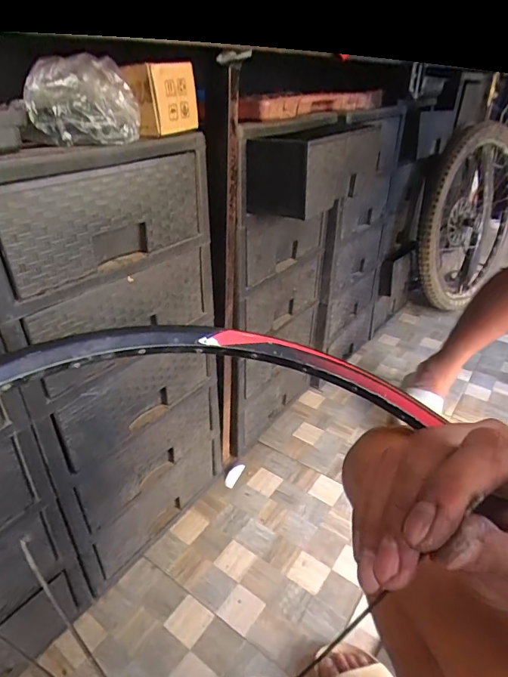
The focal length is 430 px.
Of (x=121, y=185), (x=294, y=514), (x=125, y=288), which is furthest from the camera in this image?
(x=294, y=514)

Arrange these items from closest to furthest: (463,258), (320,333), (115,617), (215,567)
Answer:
(115,617) → (215,567) → (320,333) → (463,258)

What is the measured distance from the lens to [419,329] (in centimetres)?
176.8

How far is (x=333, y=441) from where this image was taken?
3.840 feet

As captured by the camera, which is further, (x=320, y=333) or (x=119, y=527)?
(x=320, y=333)

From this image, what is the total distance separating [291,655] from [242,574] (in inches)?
6.67

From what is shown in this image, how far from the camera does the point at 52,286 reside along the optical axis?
528 millimetres

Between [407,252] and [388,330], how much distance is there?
0.338 metres

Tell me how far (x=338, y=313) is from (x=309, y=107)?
639 millimetres

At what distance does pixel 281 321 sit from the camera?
3.641 ft

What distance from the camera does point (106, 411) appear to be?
671 mm

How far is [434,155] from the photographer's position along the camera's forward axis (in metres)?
1.489

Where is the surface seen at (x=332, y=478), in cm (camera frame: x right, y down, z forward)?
(19.6, 34.7, 106.4)

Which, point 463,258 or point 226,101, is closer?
point 226,101

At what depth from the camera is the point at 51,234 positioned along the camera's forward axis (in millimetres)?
501

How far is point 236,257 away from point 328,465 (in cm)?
59.2

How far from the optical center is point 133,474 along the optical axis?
78.7 centimetres

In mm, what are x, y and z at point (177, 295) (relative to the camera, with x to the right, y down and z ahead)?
(-128, -72, 714)

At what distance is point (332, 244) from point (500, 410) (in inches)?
28.35

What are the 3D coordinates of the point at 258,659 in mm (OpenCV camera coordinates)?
(8, 545, 729)

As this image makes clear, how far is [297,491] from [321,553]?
0.525 ft

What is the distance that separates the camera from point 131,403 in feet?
2.325

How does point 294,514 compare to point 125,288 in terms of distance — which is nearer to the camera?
point 125,288
